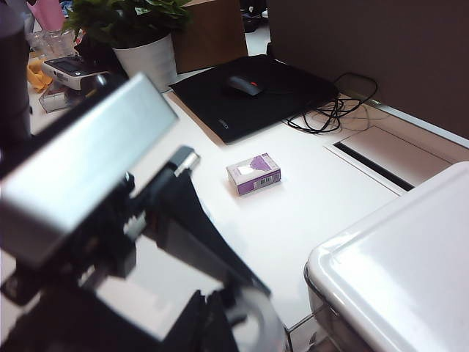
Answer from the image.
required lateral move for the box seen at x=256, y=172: right
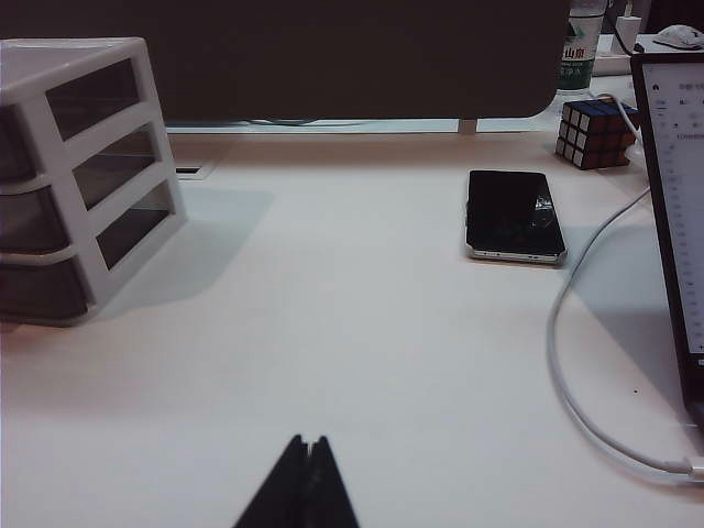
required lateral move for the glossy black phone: right
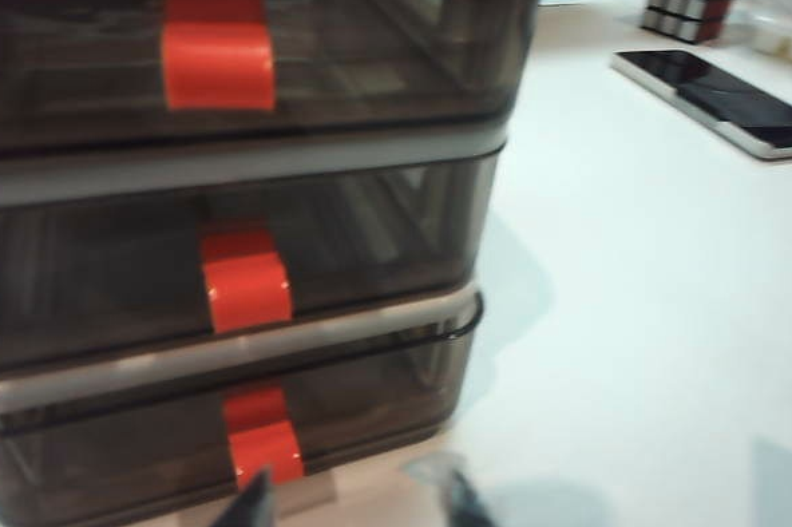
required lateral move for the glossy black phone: right
